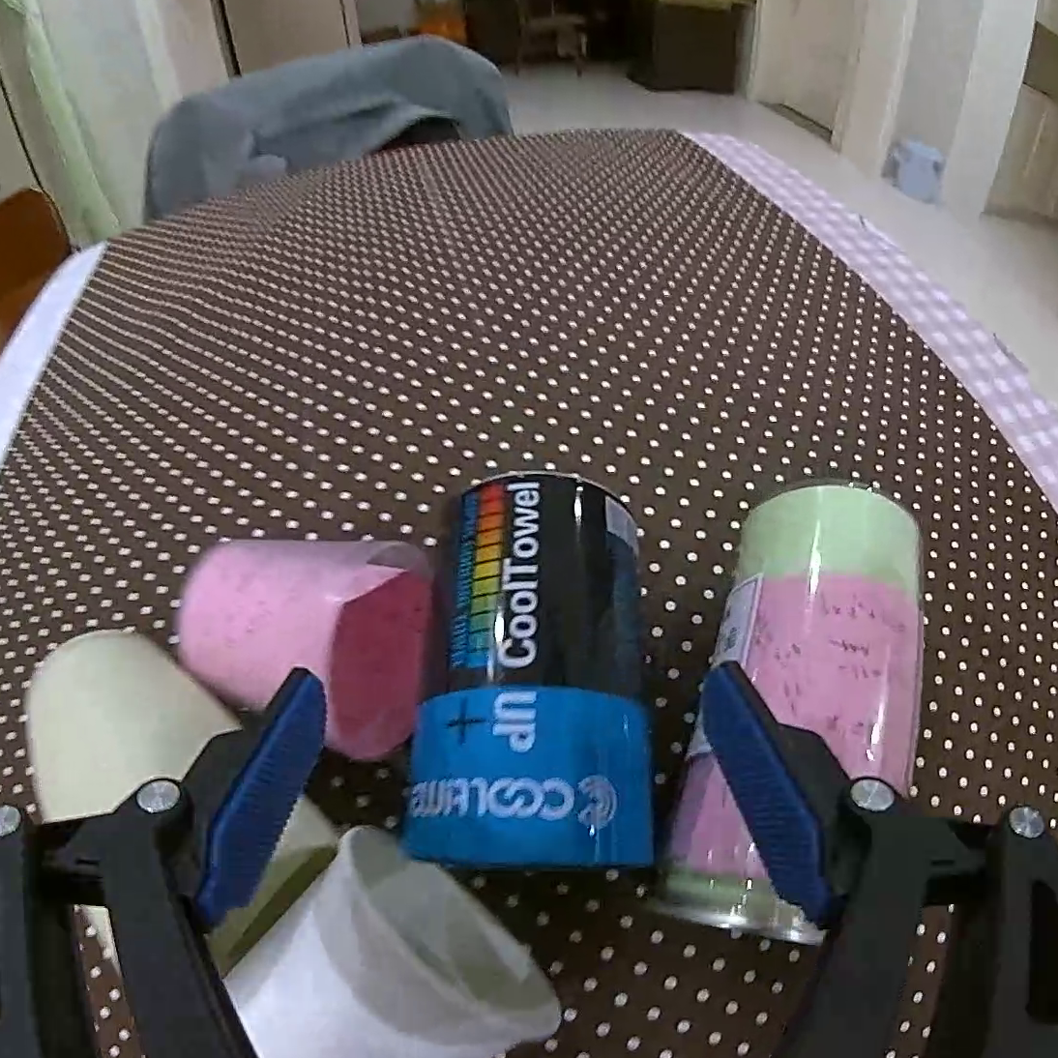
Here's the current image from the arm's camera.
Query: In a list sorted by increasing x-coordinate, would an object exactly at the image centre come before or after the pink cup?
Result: After
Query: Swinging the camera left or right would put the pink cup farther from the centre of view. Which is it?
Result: Right
